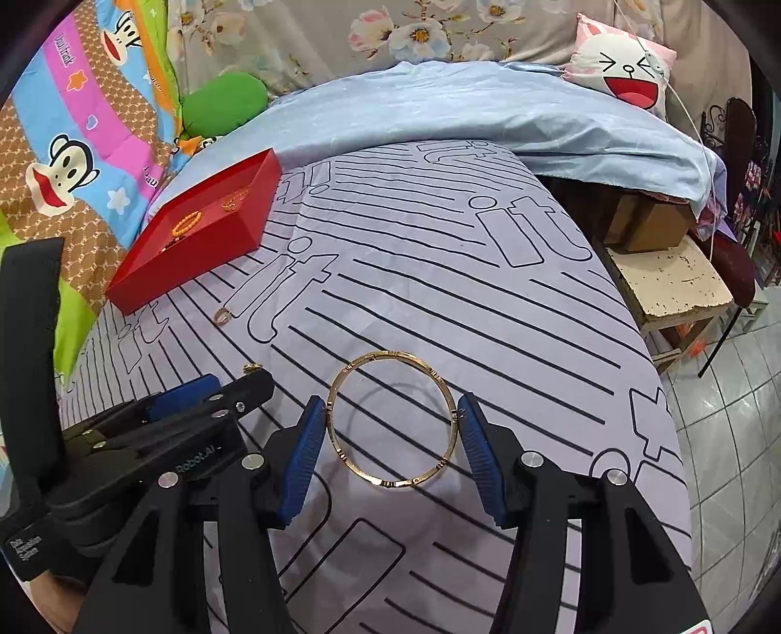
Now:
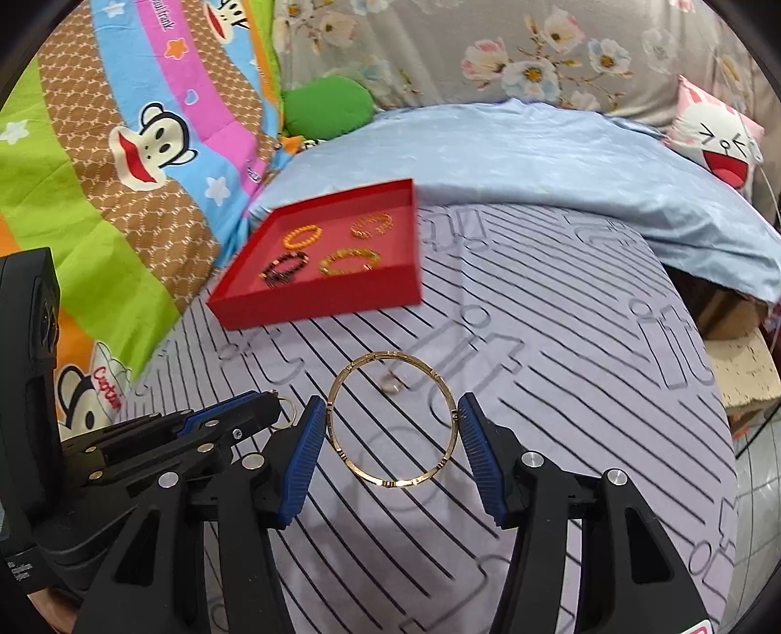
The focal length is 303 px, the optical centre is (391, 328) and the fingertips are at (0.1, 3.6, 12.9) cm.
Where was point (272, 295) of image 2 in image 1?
[144, 272]
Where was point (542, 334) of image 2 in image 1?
[358, 244]
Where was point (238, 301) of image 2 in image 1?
[125, 284]
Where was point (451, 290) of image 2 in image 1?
[285, 230]
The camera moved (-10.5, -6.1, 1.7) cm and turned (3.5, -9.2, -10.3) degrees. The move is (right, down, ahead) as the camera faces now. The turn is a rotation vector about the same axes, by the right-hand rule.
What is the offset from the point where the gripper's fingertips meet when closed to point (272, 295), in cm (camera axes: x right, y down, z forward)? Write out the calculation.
Match in image 1: (144, 272)
Lens distortion: too large to triangulate
Estimated depth ≈ 28.9 cm
Right of the camera ≈ -12.1 cm
Down from the camera ≈ -3.3 cm
From the fingertips = (right, down, depth) − fingertips = (-12.1, -3.3, 28.9) − (0.1, 3.6, 12.9) = (-12.2, -6.9, 16.0) cm
If I closed now, would that point be between the fingertips? no
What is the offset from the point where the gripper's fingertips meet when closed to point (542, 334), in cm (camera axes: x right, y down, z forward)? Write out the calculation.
Match in image 1: (358, 244)
Lens distortion: too large to triangulate
Estimated depth ≈ 23.7 cm
Right of the camera ≈ 12.9 cm
Down from the camera ≈ 0.5 cm
From the fingertips = (right, down, depth) − fingertips = (12.9, 0.5, 23.7) − (0.1, 3.6, 12.9) = (12.8, -3.1, 10.8) cm
If I closed now, would that point be between the fingertips? no
